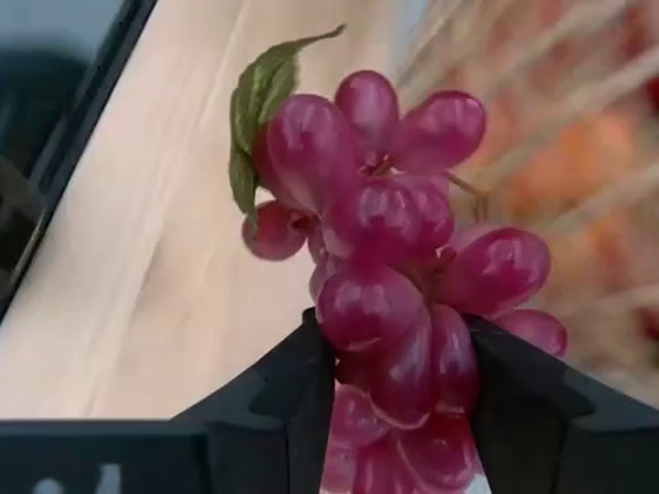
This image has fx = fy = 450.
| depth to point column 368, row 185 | 88 millimeters. |
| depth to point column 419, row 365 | 84 millimeters. |
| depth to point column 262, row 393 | 65 millimeters. |
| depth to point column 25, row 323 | 214 millimeters. |
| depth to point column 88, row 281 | 223 millimeters. |
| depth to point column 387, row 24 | 313 millimeters. |
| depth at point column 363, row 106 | 100 millimeters. |
